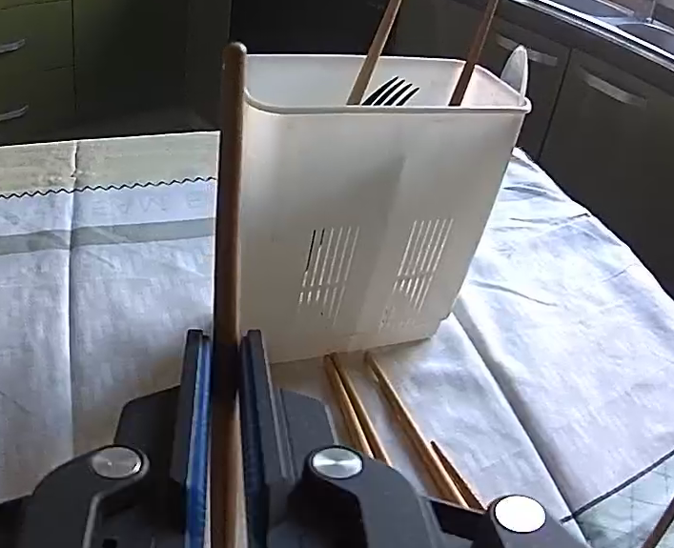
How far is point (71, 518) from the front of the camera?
0.067m

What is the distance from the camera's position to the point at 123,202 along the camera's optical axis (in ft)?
1.361

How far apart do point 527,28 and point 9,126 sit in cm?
147.4

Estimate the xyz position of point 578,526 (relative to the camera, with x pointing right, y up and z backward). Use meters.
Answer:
(0.130, -0.132, -0.269)

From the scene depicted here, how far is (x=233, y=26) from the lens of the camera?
5.149 ft

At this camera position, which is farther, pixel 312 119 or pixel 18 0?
pixel 18 0

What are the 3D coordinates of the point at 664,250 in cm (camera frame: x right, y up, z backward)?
(56.7, 2.3, -89.4)

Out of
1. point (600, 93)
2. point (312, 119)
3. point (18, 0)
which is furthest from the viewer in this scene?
point (18, 0)

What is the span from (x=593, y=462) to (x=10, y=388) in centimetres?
32.1

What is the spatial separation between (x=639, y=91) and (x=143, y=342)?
2.824ft

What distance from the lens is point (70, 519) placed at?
66 mm

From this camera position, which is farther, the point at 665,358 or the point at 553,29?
the point at 553,29

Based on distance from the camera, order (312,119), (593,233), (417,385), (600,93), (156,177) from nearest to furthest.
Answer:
1. (312,119)
2. (417,385)
3. (156,177)
4. (593,233)
5. (600,93)

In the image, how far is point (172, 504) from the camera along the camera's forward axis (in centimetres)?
7.7

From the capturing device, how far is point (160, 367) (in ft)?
0.997

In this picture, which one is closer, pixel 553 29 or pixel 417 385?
pixel 417 385

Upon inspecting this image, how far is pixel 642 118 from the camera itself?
33.42 inches

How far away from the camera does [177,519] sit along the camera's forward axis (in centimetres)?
7.5

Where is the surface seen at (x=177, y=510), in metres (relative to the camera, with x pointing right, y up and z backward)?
(-0.021, -0.034, -0.076)

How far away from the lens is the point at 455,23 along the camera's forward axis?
41.42 inches

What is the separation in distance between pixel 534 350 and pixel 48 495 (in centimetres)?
34.1

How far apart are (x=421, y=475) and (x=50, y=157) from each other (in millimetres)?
385

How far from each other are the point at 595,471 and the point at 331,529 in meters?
0.277
